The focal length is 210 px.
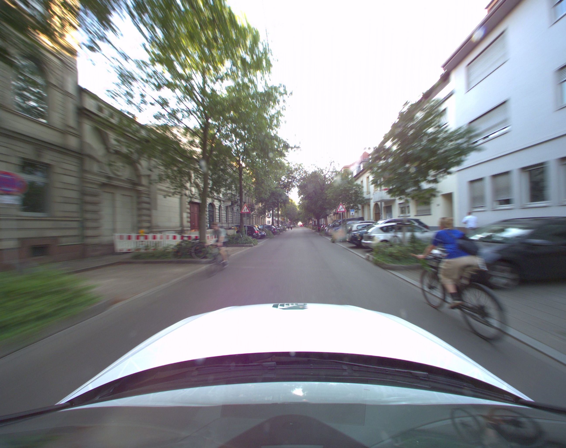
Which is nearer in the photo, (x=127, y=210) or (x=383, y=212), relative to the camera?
(x=127, y=210)

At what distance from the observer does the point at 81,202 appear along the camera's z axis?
991 centimetres

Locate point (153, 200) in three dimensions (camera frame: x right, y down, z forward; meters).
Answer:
(-9.12, -1.50, 14.44)

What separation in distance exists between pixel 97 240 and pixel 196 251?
532 centimetres

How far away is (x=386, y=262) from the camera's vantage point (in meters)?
7.22

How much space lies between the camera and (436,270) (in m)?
3.74

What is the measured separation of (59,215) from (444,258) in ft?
44.1

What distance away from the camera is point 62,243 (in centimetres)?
906

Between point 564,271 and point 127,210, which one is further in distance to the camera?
point 127,210

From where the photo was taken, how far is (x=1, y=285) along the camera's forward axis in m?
3.10

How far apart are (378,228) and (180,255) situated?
9457mm

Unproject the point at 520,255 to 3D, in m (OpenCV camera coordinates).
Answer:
(4.97, 0.69, 4.52)

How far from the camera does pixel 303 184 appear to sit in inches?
1115

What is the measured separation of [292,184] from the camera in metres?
37.8

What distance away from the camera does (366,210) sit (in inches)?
1199

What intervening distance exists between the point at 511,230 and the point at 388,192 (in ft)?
11.2

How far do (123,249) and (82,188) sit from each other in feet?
11.2

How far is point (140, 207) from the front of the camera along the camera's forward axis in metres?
13.6

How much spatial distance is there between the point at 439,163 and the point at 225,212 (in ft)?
83.7

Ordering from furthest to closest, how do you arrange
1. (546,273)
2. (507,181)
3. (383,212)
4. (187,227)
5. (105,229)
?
(383,212)
(187,227)
(105,229)
(507,181)
(546,273)

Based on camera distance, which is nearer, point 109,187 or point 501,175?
point 501,175

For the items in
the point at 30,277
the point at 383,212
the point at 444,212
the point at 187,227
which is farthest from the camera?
the point at 383,212

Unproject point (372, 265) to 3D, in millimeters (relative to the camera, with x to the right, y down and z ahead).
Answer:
(3214, 1567, 7922)
